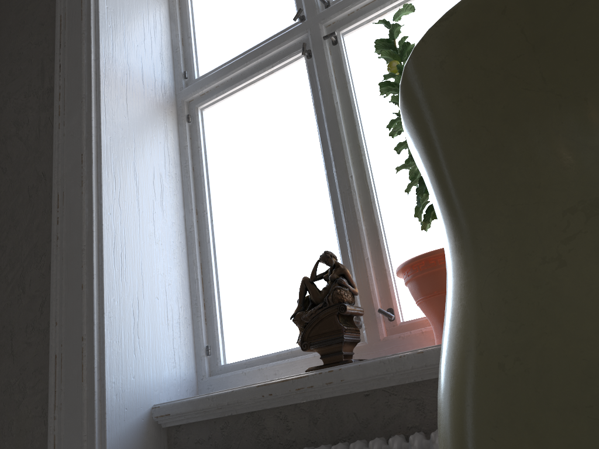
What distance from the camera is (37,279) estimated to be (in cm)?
174

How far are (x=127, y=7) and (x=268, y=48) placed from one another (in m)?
0.62

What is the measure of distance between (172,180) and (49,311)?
624 millimetres

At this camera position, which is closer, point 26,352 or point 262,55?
point 26,352

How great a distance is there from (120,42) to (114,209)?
0.70 meters

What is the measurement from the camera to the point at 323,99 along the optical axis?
1761mm

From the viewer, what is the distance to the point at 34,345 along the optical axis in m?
1.67

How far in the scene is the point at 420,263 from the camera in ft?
4.02

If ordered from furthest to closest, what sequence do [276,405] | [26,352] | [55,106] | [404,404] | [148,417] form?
[55,106], [26,352], [148,417], [276,405], [404,404]

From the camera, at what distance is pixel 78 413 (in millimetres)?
1454

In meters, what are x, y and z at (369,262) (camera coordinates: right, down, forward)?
(0.14, 0.11, 1.55)

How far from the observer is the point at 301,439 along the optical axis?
136cm

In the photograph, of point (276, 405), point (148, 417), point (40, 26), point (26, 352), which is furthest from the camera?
point (40, 26)

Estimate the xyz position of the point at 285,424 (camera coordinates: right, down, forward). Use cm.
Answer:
(-10, 54, 139)

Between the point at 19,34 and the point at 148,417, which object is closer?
the point at 148,417

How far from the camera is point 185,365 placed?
5.72 feet

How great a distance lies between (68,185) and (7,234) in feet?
1.30

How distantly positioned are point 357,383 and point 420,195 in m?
0.50

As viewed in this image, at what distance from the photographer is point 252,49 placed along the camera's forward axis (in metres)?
2.02

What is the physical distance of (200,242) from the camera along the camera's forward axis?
194 cm

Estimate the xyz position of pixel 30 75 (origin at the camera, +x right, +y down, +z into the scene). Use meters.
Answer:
(-1.16, -0.59, 2.07)

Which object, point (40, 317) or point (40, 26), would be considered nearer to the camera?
point (40, 317)

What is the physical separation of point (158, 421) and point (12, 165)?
116cm
